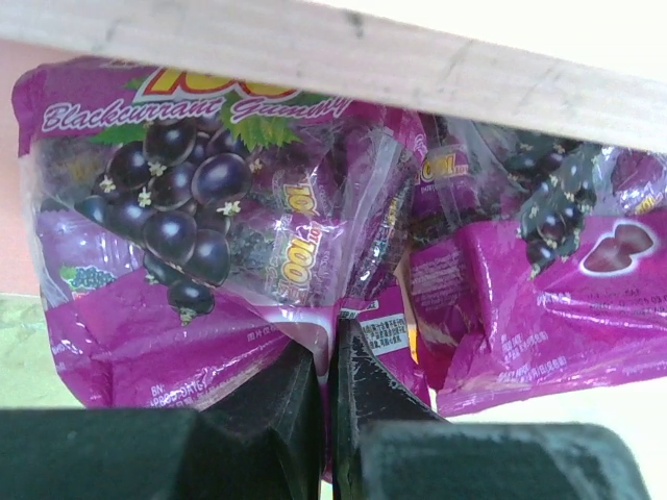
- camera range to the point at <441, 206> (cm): 17.0
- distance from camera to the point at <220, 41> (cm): 5.2
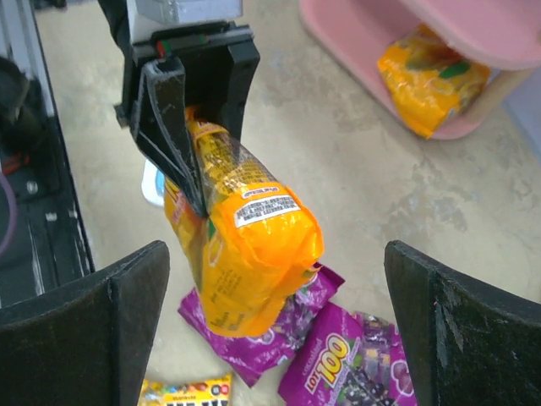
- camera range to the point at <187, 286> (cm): 49.3
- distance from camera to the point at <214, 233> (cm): 24.3
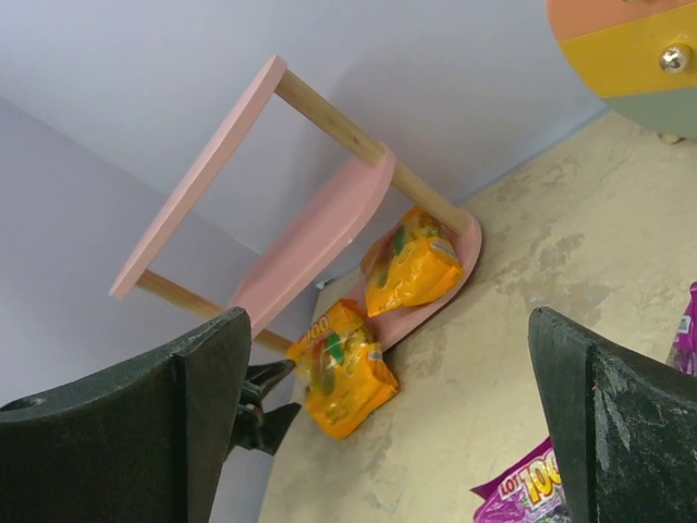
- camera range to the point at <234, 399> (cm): 13.7
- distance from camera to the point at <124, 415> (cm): 8.3
